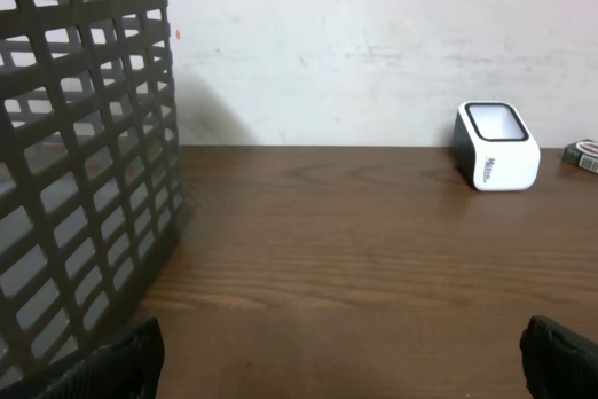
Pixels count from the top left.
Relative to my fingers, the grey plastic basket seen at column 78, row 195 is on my left.
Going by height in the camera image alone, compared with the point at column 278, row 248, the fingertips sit lower.
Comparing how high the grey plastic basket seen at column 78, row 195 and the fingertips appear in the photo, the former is higher.
